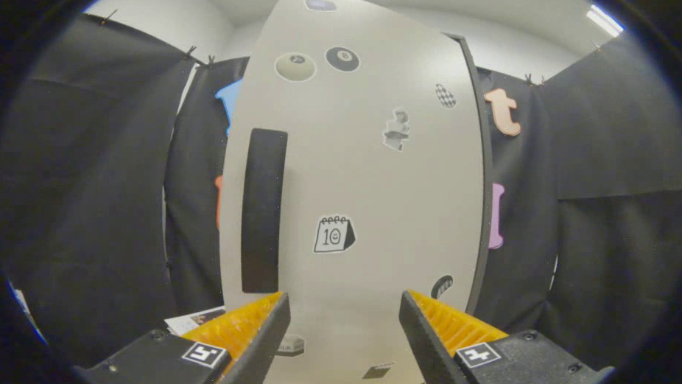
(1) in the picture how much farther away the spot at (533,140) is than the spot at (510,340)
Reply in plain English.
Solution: From the camera, the spot at (533,140) is more distant than the spot at (510,340) by 73.4 centimeters.
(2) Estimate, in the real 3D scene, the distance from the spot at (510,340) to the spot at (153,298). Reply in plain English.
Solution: Going straight from the spot at (510,340) to the spot at (153,298) covers 119.4 centimeters.
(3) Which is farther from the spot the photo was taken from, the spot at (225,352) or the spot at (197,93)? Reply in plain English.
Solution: Of the pair the spot at (225,352) and the spot at (197,93), the one farther out is the spot at (197,93).
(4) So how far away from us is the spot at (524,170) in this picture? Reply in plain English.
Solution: The depth of the spot at (524,170) is 78.8 centimeters.
